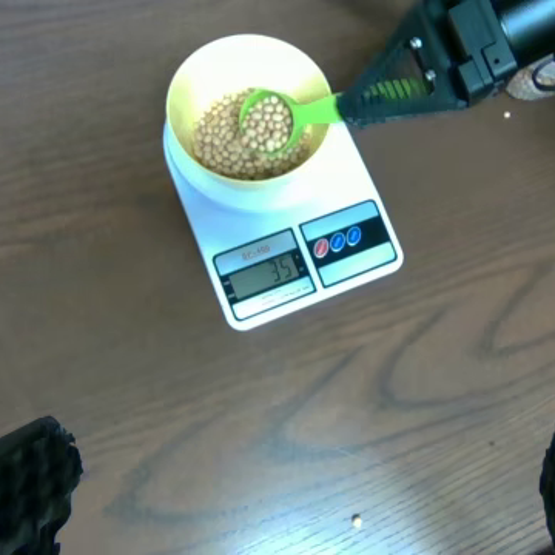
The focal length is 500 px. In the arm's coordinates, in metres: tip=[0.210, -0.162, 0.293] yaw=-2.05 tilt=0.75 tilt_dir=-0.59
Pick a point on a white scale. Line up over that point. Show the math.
White scale: at (292, 252)
Where the gripper would land: (270, 434)
Gap right in the picture ~ 0.012 m
Gap up in the picture ~ 0.138 m
Picture right, in the arm's axes = (cos(yaw), sin(yaw)) = (cos(-2.05), sin(-2.05)) = (-0.461, -0.887)
Picture up, in the arm's axes = (-sin(yaw), cos(yaw)) = (0.887, -0.461)
Move = gap right * picture right + gap up * picture up = 0.012 * (-0.461, -0.887) + 0.138 * (0.887, -0.461) = (0.117, -0.074) m
New position = tip + move = (0.210, -0.162) + (0.117, -0.074) = (0.327, -0.236) m
Distance to move = sqrt(0.117**2 + (-0.074)**2) = 0.138 m
Lined up before moving (within 0.02 m)? 0.138 >= 0.02, so no
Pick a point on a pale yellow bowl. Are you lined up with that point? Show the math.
Pale yellow bowl: at (241, 62)
Where the gripper would land: (270, 434)
Gap right in the picture ~ -0.034 m
Gap up in the picture ~ 0.270 m
Picture right, in the arm's axes = (cos(yaw), sin(yaw)) = (cos(-2.05), sin(-2.05)) = (-0.461, -0.887)
Picture up, in the arm's axes = (-sin(yaw), cos(yaw)) = (0.887, -0.461)
Move = gap right * picture right + gap up * picture up = -0.034 * (-0.461, -0.887) + 0.270 * (0.887, -0.461) = (0.255, -0.094) m
New position = tip + move = (0.210, -0.162) + (0.255, -0.094) = (0.465, -0.256) m
Distance to move = sqrt(0.255**2 + (-0.094)**2) = 0.272 m
Lined up (within 0.02 m)? 0.272 >= 0.02, so no
